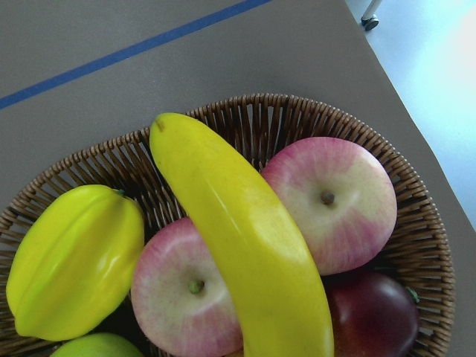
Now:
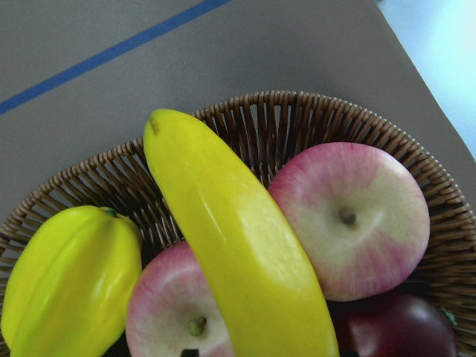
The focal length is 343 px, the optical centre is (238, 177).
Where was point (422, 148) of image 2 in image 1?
[393, 148]
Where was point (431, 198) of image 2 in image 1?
[400, 192]
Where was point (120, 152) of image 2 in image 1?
[128, 139]
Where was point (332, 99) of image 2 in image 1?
[318, 103]
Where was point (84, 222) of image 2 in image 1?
[96, 198]
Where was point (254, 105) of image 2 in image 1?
[250, 105]
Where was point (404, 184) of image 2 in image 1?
[376, 172]
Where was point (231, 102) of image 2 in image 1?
[230, 101]
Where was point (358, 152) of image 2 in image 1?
[339, 144]
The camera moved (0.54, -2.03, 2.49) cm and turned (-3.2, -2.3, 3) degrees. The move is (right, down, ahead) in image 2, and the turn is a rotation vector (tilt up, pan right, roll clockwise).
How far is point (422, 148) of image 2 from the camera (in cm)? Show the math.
In image 1: (393, 148)
Lens distortion: small
With the camera's turn undone = (393, 148) rotated by (3.2, 2.3, -3) degrees = (409, 119)
Parallax in y = 119 - 148 = -29 px
Pixels from centre = 119 - 177 = -58 px
Depth = (focal length · move down - pixels from centre · move ahead) / parallax = (343 · (-2.03) - (-58) · 2.49) / (-29) = (-696.29 - (-144.42)) / (-29) = -551.87 / (-29) = 19.0 cm
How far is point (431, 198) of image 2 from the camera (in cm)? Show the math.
In image 1: (400, 192)
Lens distortion: small
With the camera's turn undone = (400, 192) rotated by (3.2, 2.3, -3) degrees = (417, 164)
Parallax in y = 164 - 198 = -34 px
Pixels from centre = 164 - 177 = -13 px
Depth = (focal length · move down - pixels from centre · move ahead) / parallax = (343 · (-2.03) - (-13) · 2.49) / (-34) = (-696.29 - (-32.37)) / (-34) = -663.92 / (-34) = 19.5 cm
